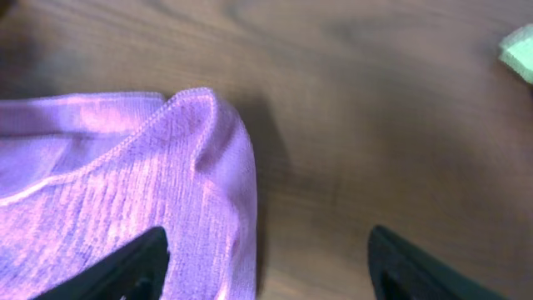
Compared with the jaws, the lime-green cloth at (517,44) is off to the right.
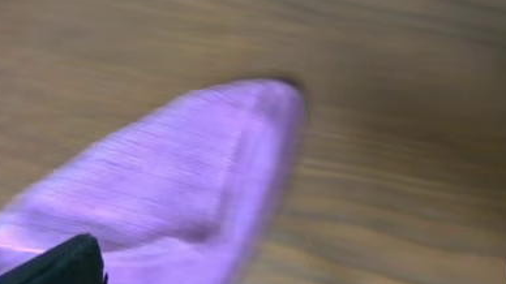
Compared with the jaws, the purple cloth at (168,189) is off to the left.
